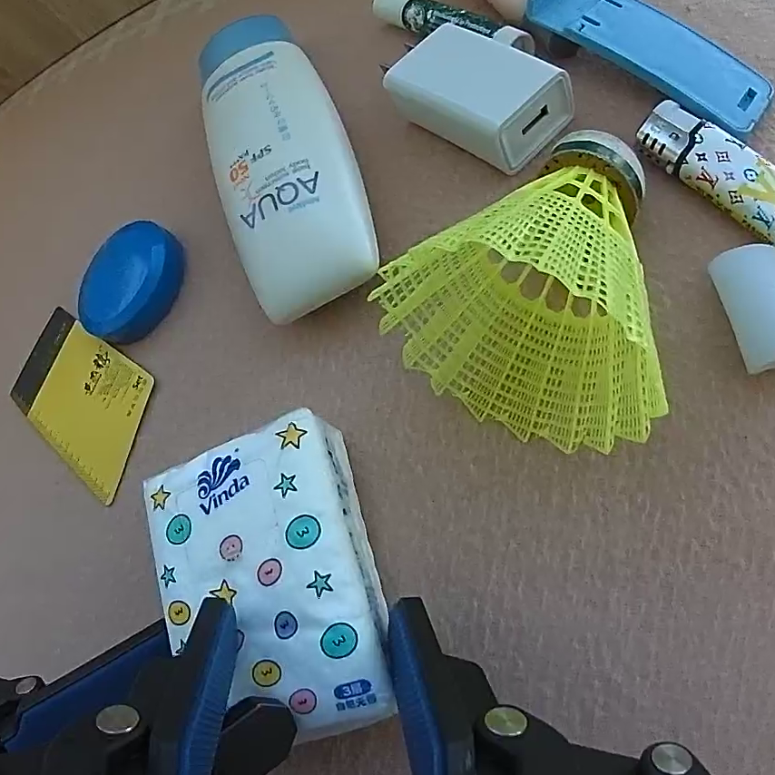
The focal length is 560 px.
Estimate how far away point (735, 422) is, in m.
0.101
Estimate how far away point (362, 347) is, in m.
0.154
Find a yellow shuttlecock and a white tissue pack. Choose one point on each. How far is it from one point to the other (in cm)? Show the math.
Yellow shuttlecock: pixel (521, 309), depth ≈ 12.8 cm
White tissue pack: pixel (259, 522), depth ≈ 12.6 cm
Gap across the image ≈ 8.2 cm
Depth gap = 12.8 − 12.6 = 0.2 cm
Distance = √(gap across the image² + depth gap²) = √(8.2² + 0.2²) = 8.2 cm
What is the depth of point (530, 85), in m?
0.115
